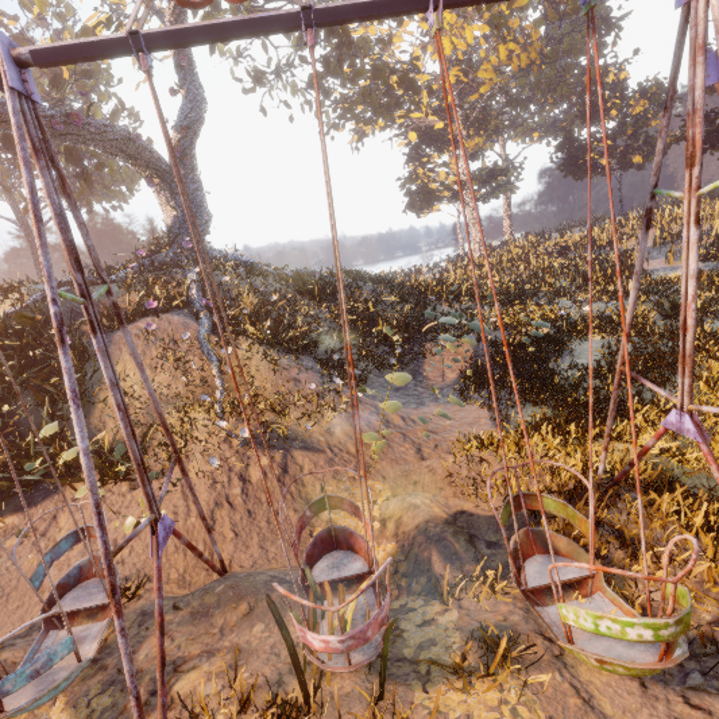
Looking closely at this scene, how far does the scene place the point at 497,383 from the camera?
12775 millimetres

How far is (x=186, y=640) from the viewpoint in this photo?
5275mm

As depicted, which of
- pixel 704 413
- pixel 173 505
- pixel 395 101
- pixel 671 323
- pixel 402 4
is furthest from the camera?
pixel 395 101

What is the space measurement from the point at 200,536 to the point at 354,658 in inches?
177

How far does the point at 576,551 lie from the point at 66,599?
675 cm

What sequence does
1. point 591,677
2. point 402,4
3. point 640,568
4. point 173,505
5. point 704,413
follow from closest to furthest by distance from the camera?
point 402,4 < point 591,677 < point 640,568 < point 173,505 < point 704,413

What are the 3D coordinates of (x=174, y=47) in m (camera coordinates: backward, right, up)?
(-3.66, -1.55, 2.60)

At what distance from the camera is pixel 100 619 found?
5625 millimetres

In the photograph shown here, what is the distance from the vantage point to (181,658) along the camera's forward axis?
493 cm

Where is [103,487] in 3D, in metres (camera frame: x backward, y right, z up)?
(-9.16, -5.61, -2.82)

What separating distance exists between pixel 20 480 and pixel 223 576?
21.1 feet

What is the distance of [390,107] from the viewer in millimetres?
33282

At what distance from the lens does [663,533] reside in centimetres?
554

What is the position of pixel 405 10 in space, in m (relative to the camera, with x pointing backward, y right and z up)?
(-3.78, 0.38, 2.95)

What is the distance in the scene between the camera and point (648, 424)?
894 centimetres

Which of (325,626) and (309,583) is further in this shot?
(309,583)

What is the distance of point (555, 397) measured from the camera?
37.8 feet

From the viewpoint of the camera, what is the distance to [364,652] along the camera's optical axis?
432cm

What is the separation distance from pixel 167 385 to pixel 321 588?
737 cm

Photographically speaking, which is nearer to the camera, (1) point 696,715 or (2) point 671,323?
(1) point 696,715

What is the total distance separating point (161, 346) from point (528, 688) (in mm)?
10888

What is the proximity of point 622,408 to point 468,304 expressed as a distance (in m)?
10.8

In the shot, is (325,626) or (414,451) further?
(414,451)
